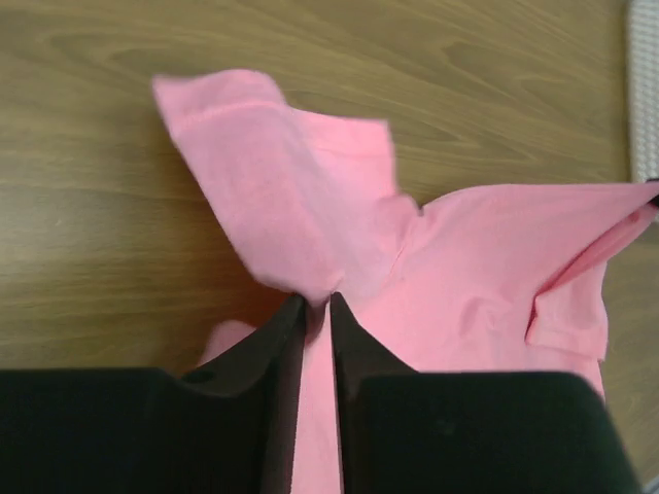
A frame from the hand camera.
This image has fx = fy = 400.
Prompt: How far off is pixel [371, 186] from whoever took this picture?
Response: 26 cm

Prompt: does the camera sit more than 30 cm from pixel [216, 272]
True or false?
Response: false

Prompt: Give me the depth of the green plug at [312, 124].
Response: I don't see the green plug anywhere in the frame.

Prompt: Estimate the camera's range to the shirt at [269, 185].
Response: 18 cm

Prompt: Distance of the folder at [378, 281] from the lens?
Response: I can't find the folder in this picture.

